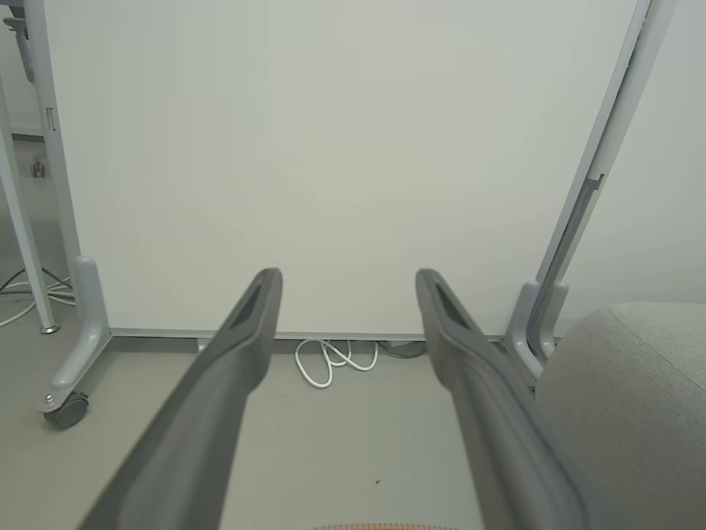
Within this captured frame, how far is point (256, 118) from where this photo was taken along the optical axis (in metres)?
0.607

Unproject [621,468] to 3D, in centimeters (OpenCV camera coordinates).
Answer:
(36.1, 27.4, 46.4)

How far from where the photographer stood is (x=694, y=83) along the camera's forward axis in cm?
64.4

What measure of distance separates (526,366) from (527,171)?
17.71 inches

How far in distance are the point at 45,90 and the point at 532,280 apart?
100.2 cm

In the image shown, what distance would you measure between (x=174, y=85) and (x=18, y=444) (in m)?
0.655

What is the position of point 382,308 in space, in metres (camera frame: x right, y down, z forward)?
(0.068, 0.100, 0.819)

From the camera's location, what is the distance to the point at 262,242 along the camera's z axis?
28.01 inches

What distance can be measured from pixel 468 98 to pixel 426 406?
2.046 ft

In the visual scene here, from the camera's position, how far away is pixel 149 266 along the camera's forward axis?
2.326 ft

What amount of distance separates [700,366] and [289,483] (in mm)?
614

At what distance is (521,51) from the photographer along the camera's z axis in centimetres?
59.9

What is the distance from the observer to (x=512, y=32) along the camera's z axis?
584 mm

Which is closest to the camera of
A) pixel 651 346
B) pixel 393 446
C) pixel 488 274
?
pixel 651 346

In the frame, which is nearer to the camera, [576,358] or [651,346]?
[651,346]

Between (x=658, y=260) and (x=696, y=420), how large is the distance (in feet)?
1.984

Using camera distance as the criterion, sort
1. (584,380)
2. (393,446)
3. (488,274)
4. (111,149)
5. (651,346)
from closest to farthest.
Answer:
(651,346)
(584,380)
(111,149)
(393,446)
(488,274)

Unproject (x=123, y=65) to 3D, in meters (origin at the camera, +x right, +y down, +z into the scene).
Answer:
(-0.361, -0.313, 0.550)

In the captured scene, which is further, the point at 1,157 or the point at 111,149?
the point at 1,157

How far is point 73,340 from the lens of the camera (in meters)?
0.826

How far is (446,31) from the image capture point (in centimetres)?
57.5

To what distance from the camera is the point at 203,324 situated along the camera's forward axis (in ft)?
2.574
